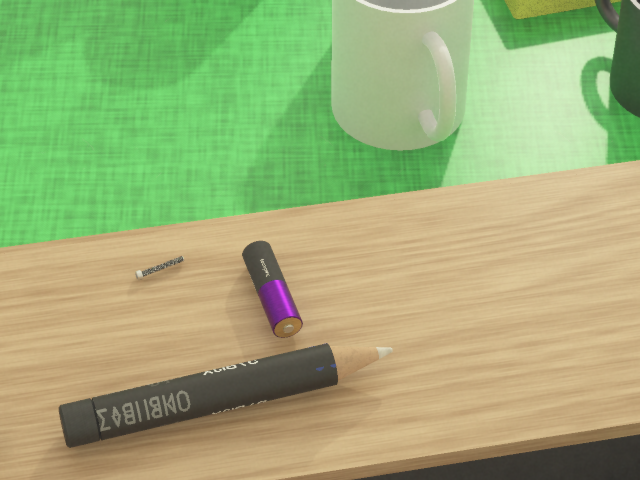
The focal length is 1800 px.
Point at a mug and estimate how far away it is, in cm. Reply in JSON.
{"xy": [400, 69], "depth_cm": 109.4}
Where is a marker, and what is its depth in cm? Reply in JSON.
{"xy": [211, 392], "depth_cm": 77.7}
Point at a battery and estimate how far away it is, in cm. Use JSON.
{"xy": [272, 289], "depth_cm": 82.2}
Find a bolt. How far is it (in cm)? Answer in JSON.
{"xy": [158, 268], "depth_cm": 84.6}
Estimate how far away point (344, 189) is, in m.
1.118
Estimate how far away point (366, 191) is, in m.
1.117
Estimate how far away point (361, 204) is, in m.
0.880
